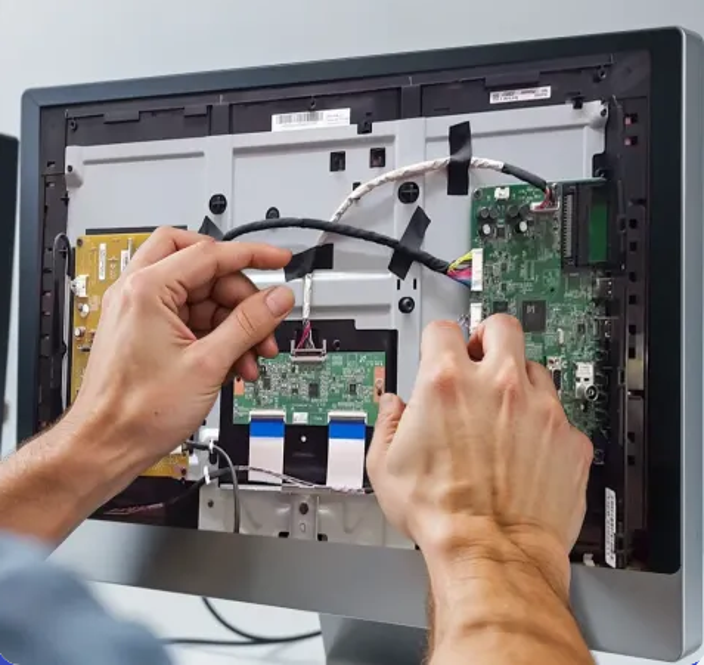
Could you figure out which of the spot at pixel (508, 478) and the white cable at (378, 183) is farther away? the white cable at (378, 183)
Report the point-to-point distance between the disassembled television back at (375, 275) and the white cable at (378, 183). about 6.8 centimeters
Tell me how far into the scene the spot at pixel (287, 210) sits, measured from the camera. about 89.3 centimeters
